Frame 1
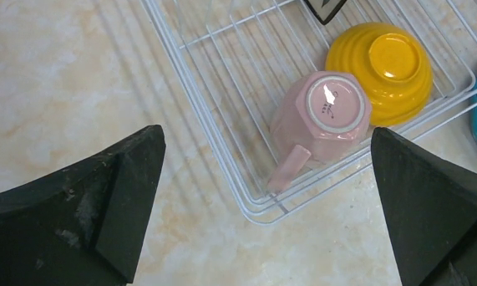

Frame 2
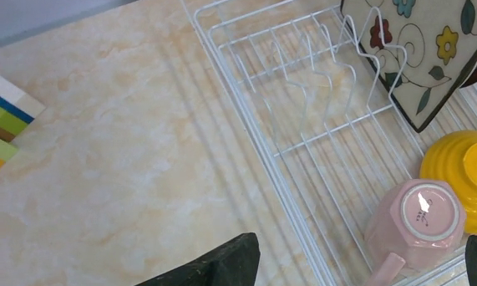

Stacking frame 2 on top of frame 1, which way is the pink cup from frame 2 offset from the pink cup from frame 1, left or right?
right
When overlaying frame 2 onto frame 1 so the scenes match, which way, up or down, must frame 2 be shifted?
up
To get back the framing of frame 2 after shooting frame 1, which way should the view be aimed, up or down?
up
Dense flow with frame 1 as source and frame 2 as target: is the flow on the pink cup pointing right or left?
right
